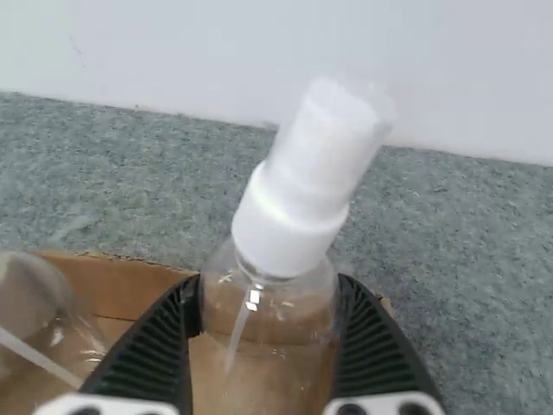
From the viewpoint of this photo, pixel (170, 242) is 28.1cm away.
Pixel (54, 194) lies at roughly 29.9cm from the camera.
Depth-wise, pixel (147, 220) exceeds pixel (388, 345) by 19.6cm.
